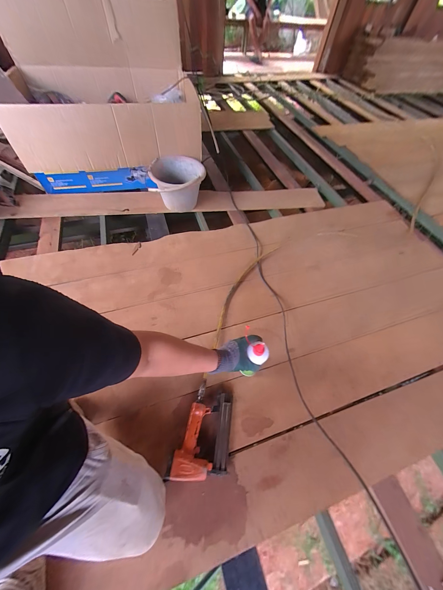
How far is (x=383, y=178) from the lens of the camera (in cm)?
147.2

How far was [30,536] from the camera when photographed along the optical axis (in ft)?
1.072

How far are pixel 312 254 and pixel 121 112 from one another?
1.078 metres

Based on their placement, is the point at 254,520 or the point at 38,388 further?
the point at 254,520

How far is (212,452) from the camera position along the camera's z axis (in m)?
0.606

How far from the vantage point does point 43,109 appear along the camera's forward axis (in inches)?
33.11

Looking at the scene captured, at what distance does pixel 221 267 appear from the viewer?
0.977 metres

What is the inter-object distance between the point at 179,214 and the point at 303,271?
2.410 feet

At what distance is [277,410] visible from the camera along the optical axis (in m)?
0.693

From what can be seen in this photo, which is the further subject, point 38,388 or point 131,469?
point 131,469

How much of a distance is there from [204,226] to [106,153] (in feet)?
1.892

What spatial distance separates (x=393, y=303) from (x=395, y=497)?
684 mm

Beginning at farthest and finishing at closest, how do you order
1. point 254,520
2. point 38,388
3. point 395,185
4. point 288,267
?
1. point 395,185
2. point 288,267
3. point 254,520
4. point 38,388

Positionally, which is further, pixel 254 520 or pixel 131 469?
pixel 254 520

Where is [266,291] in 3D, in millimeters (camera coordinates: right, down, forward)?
(198, -15, 934)

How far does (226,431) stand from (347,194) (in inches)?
67.29

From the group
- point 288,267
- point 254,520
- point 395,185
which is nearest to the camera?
point 254,520

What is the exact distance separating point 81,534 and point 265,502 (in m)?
0.435

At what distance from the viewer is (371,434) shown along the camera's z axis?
0.633 meters

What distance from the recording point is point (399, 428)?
652 mm

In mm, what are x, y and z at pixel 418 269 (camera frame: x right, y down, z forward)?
(973, -126, 1041)

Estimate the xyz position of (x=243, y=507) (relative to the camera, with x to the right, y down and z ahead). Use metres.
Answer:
(0.057, 0.565, 0.558)

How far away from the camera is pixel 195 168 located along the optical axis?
1.124m
